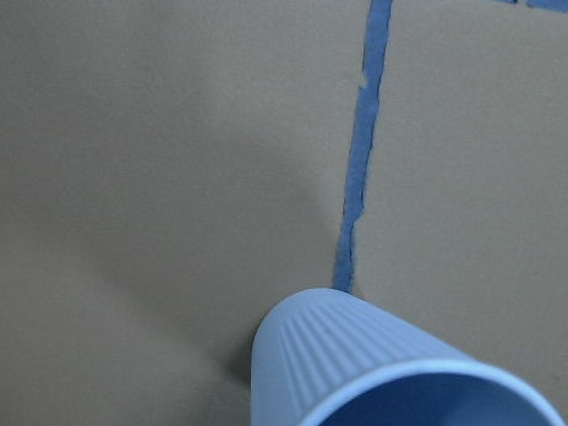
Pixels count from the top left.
1. Pixel (370, 285) closer than 0.11 m to the lens? True or false?
False.
2. Pixel (298, 372) or pixel (104, 415), farther from camera?
pixel (104, 415)
3. From the camera, how far is pixel (159, 258)? Give it in metres.
0.225
4. Compute the depth of pixel (41, 187) in camera coordinates. Give it in metres.
0.212
5. I'd like to know the distance between pixel (41, 187) and pixel (370, 285). Give it in metres.
0.138
6. Measure the straight-line distance from pixel (179, 127) to pixel (159, 258). Give it in metres.
0.052
7. How far does pixel (179, 127) lie from the point of view of this shot? Give it in metres.
0.219
